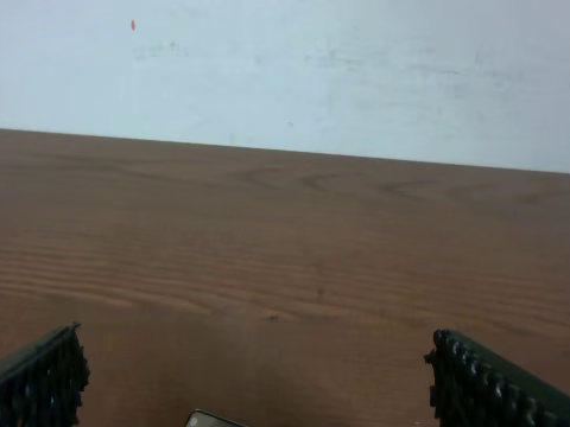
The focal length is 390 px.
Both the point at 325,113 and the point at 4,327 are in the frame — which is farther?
the point at 325,113

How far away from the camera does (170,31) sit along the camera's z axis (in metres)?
0.533

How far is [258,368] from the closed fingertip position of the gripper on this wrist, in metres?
0.197

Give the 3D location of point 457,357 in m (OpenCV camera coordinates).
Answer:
(0.038, 0.032, 0.086)

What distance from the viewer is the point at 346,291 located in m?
0.356

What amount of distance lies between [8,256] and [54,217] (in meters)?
0.070

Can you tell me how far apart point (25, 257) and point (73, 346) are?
0.325 metres

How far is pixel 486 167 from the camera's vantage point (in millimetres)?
643

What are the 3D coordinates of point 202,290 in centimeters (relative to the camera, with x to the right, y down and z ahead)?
(-7.3, 6.8, 33.7)

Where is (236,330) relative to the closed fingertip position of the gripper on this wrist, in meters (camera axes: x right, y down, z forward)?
(-0.033, 0.058, 0.208)

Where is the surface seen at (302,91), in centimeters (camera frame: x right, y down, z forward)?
(2.5, -18.1, 57.8)

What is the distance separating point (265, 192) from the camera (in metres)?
0.495

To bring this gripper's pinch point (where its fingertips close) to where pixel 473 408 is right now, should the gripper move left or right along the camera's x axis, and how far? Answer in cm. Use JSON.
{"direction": "right", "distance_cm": 4.4}

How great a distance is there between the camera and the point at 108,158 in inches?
21.15

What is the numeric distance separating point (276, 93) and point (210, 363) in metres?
0.420

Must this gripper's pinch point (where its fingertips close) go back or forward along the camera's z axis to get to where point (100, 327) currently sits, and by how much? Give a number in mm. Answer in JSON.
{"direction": "forward", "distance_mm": 195}

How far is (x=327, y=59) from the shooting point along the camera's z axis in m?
0.555

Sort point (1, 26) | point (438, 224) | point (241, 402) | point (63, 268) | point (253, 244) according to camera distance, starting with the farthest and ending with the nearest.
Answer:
1. point (1, 26)
2. point (438, 224)
3. point (253, 244)
4. point (63, 268)
5. point (241, 402)

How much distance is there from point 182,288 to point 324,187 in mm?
258

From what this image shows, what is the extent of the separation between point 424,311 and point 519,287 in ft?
0.379

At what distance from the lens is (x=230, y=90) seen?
576 millimetres

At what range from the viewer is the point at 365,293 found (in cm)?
35.5

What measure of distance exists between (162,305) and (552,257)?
1.366 feet

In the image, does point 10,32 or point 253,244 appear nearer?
point 253,244

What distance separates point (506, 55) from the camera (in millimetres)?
558

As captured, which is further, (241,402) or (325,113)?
(325,113)

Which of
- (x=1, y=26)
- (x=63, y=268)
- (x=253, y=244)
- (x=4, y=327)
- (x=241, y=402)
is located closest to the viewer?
(x=241, y=402)
